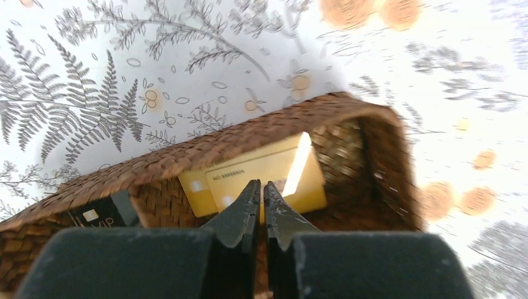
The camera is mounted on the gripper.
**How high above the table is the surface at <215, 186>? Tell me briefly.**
Measured up from the table, the surface at <215, 186> is at 19 millimetres.

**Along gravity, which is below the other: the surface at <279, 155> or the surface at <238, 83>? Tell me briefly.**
The one that's lower is the surface at <238, 83>.

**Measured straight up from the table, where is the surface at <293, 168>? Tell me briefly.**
Measured up from the table, the surface at <293, 168> is at 20 millimetres.

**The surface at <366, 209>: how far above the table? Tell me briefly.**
Relative to the table, the height of the surface at <366, 209> is 19 millimetres.

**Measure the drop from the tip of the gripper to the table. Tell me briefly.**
The tool tip's height over the table is 74 millimetres.

